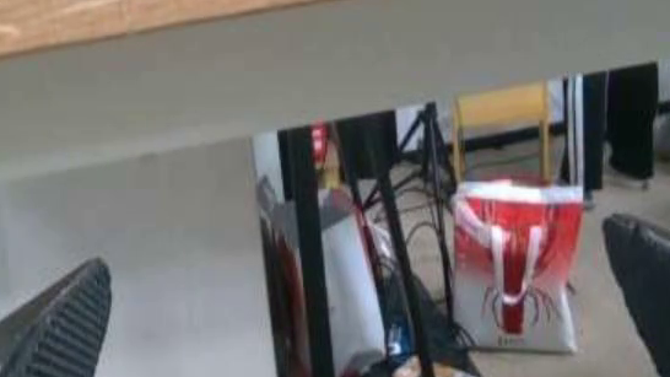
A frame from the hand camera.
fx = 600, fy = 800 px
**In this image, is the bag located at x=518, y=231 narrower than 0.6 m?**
Yes.

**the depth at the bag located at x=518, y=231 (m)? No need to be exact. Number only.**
1.4

